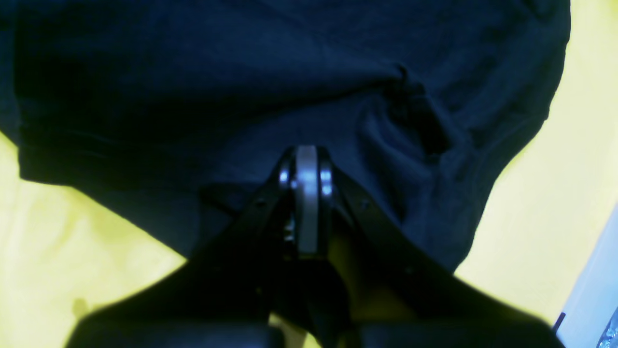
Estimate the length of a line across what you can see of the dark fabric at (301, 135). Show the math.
Real size ≈ 32.9 cm
Edge pixels: (19, 135), (534, 135)
Apparent size = 534 - 19 = 515 px
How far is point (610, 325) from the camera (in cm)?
32.2
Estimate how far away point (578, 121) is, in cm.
24.6
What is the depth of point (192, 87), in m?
0.12
